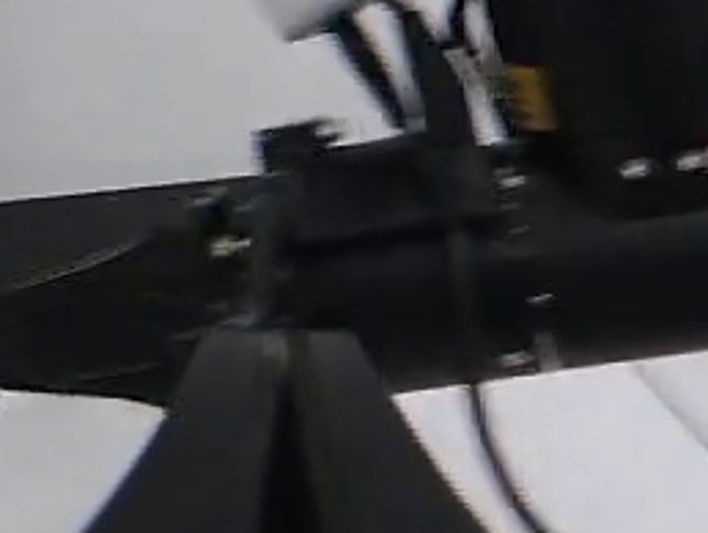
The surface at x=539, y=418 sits 76.2 cm from the camera.
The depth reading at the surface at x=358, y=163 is 32.8 cm.
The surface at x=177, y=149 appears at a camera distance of 104.3 cm.
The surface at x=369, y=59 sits 35.0 cm from the camera.
